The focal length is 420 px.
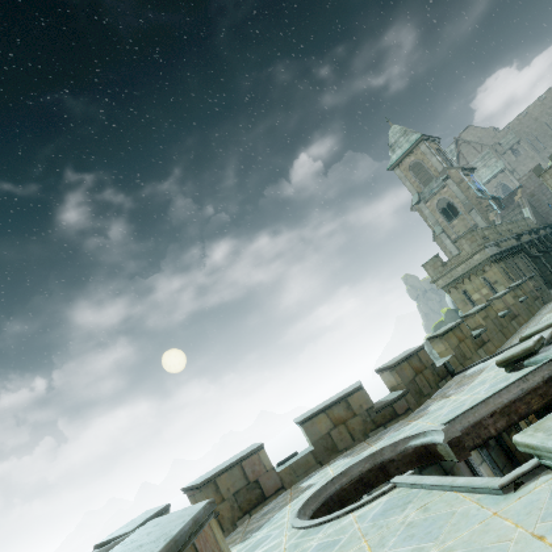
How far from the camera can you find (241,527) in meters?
10.1

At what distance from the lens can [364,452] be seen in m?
10.5

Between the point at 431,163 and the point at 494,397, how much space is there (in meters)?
49.0

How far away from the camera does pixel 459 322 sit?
17.1 meters

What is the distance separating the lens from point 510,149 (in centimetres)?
7494

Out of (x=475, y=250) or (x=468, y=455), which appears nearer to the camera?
(x=468, y=455)

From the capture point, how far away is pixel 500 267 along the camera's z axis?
27934 millimetres

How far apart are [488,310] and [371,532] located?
16.8 m

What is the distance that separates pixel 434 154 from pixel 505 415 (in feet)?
162

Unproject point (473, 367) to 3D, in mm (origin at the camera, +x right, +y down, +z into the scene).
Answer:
(6581, 3104, 14147)

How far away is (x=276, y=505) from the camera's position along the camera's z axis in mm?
10326

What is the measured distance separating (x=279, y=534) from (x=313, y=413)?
509cm

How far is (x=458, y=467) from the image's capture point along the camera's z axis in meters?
11.9

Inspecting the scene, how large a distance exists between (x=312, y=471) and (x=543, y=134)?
81.1 meters

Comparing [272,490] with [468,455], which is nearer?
[468,455]

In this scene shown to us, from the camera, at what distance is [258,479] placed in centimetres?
1139

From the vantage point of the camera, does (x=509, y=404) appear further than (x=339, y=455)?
No

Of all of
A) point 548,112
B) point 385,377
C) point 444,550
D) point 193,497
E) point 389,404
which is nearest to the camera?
point 444,550

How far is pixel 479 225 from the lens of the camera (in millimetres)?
48778

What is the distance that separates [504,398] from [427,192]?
158ft

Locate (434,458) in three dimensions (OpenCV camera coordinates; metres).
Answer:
(3.33, 3.86, 8.78)

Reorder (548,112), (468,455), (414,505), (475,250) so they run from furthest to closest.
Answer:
(548,112) > (475,250) > (468,455) > (414,505)

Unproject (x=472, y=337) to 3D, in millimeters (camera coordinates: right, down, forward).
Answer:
(7894, 2534, 17158)
